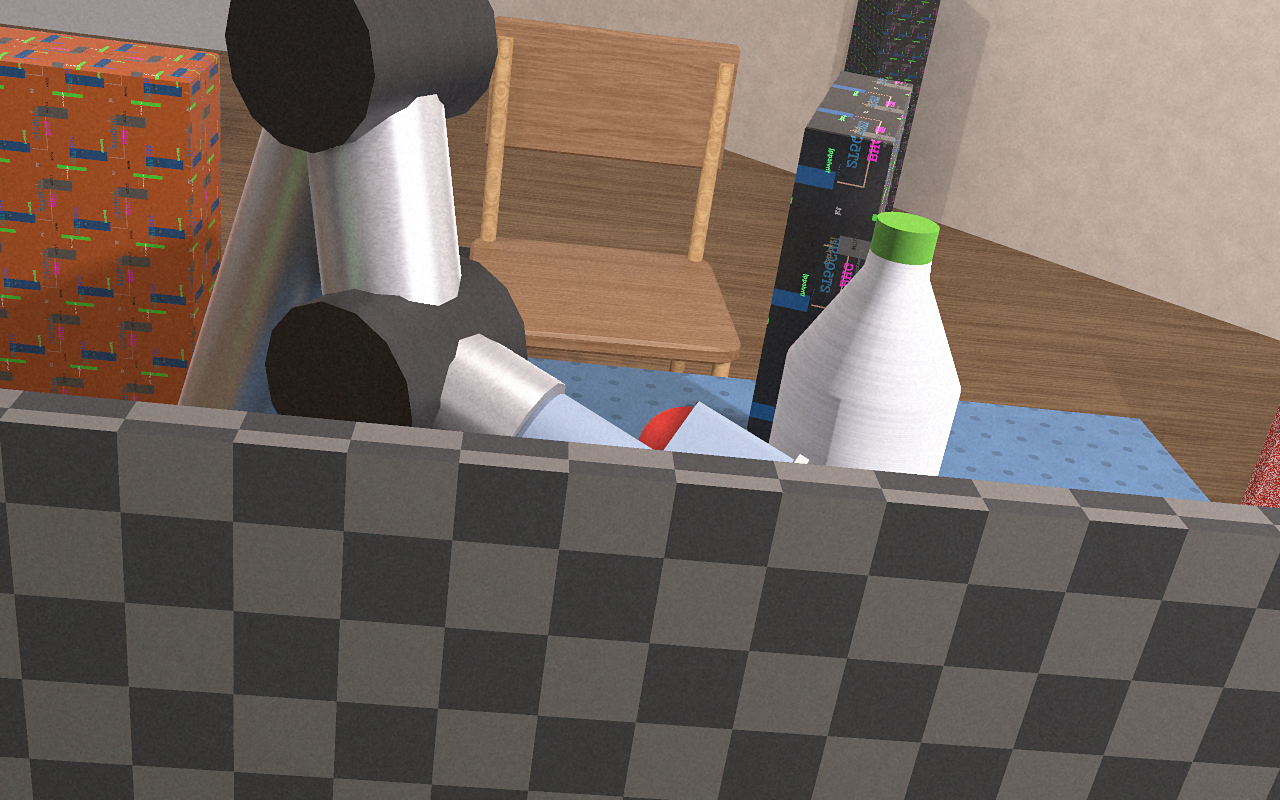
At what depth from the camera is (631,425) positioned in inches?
42.30

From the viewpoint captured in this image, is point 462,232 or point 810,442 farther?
point 462,232

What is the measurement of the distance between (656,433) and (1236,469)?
8.077ft

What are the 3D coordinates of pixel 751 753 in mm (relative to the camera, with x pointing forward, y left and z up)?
(451, -39, -123)

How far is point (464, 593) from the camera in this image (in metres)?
0.415

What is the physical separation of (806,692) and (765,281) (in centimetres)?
328.2

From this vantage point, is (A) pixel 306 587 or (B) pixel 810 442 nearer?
(A) pixel 306 587

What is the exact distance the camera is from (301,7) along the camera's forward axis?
53.3 centimetres

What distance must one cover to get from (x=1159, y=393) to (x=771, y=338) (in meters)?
2.799

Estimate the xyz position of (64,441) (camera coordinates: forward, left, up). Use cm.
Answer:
(38.4, 17.0, -1.2)

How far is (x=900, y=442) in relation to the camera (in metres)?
0.624

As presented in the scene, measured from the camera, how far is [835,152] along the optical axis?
0.770 m

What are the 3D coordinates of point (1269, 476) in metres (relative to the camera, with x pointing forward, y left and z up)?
(2.413, -1.167, -0.142)

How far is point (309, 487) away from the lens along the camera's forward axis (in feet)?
1.296

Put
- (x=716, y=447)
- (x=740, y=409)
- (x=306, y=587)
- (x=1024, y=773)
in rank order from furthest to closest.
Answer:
(x=740, y=409), (x=716, y=447), (x=1024, y=773), (x=306, y=587)

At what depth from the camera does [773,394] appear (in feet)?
2.765

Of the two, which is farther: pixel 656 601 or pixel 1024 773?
pixel 1024 773

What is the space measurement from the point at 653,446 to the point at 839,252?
8.59 inches

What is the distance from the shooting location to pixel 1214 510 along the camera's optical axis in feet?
1.422

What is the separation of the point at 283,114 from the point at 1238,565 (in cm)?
41.2

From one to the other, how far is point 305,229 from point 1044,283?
12.096 ft

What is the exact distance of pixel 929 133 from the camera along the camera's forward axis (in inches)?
171.64

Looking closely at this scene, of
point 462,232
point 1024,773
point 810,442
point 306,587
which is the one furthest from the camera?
point 462,232
